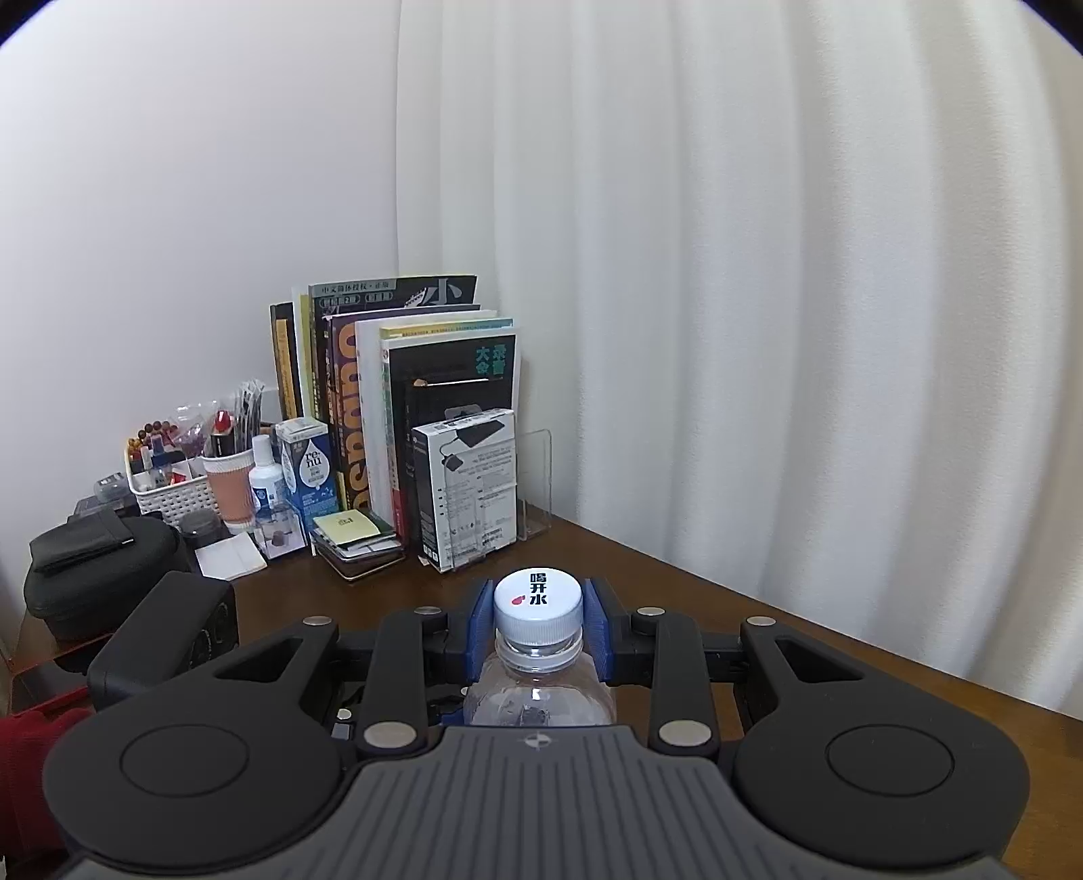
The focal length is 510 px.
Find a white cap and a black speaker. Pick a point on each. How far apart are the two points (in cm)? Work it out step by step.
White cap: pixel (535, 603), depth ~ 13.6 cm
Black speaker: pixel (186, 621), depth ~ 14.7 cm
Difference in the image plane ~ 12.8 cm
Depth difference = 14.7 - 13.6 = 1.1 cm
Distance = sqrt(difference in the image plane**2 + depth difference**2) = sqrt(12.8**2 + 1.1**2) = 12.8 cm
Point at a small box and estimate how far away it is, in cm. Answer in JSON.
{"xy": [464, 459], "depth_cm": 48.9}
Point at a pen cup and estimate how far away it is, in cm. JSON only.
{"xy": [227, 474], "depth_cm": 54.3}
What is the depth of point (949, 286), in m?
0.296
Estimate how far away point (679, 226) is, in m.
0.461
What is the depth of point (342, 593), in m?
0.480
